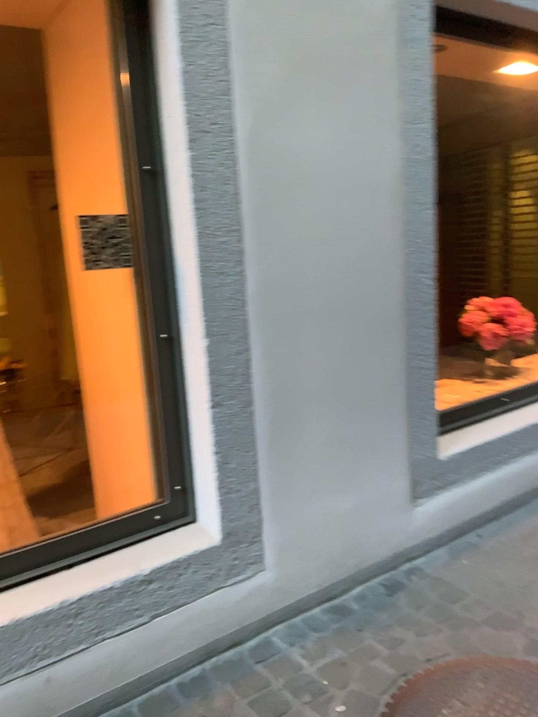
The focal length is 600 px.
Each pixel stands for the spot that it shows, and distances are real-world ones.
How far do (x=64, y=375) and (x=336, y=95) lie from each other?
11.6ft

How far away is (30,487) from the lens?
10.7 feet

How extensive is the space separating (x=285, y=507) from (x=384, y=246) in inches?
36.4

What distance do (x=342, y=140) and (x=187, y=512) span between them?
1.26 meters

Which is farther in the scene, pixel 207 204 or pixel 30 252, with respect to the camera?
pixel 30 252

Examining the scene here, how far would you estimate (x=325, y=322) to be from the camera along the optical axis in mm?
1914

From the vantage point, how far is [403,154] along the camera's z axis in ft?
6.66

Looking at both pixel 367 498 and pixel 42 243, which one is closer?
pixel 367 498

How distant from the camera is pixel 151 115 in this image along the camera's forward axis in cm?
166

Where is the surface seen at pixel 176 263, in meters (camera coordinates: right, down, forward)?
(-0.26, -0.25, 1.69)

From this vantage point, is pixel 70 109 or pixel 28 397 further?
pixel 70 109

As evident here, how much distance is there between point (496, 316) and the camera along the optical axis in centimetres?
338

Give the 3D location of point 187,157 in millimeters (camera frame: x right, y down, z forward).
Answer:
(-215, -520, 1604)

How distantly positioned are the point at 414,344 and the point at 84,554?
4.23 ft

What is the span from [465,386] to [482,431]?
1.10 feet

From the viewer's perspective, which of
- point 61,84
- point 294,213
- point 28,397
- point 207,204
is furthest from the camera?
point 61,84

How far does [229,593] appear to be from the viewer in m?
1.82

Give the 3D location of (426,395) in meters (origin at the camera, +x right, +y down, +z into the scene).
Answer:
(0.59, 0.16, 2.23)

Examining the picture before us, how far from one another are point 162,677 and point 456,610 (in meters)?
0.96

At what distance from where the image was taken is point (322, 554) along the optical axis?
202 centimetres

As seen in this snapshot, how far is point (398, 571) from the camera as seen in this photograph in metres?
2.20

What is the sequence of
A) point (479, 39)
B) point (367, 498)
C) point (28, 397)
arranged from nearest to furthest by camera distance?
point (367, 498) < point (479, 39) < point (28, 397)

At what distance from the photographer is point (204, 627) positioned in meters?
1.77
